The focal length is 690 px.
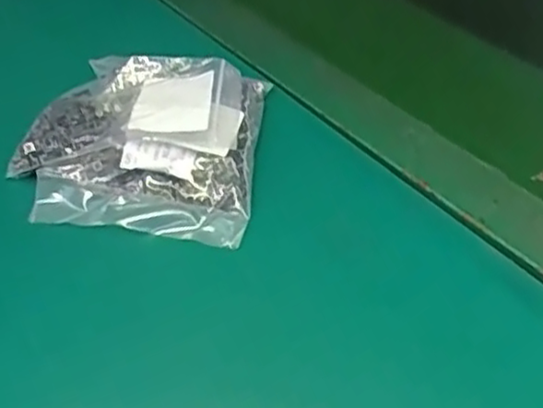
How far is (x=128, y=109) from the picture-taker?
0.464 m

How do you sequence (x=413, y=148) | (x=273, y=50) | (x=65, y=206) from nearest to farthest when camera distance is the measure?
1. (x=65, y=206)
2. (x=413, y=148)
3. (x=273, y=50)

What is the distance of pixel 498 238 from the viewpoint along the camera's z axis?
40.9cm

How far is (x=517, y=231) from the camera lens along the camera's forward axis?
1.369ft

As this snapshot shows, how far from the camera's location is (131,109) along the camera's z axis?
18.10 inches

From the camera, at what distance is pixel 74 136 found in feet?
1.490

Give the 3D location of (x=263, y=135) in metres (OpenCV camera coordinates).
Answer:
(-0.006, -0.047, 0.480)

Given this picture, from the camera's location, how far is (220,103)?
1.515 ft

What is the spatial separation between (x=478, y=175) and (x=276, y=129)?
0.142m

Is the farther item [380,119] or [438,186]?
[380,119]

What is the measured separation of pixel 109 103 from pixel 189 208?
10.3 cm

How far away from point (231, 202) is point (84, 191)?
0.300 ft

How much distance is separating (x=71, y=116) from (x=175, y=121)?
0.245ft

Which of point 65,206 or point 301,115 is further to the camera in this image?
point 301,115

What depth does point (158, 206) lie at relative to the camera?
426mm

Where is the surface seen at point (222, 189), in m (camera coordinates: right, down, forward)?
(-0.030, -0.009, 0.434)

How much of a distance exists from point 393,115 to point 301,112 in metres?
0.069

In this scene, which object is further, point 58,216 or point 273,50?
point 273,50

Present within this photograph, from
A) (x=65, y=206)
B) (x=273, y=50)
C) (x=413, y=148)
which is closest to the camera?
(x=65, y=206)

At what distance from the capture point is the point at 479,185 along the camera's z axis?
1.485 feet

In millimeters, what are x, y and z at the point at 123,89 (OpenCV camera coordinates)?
(-101, -78, 480)

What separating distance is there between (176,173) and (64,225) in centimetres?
7.5

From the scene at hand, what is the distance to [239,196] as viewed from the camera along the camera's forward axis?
0.429m
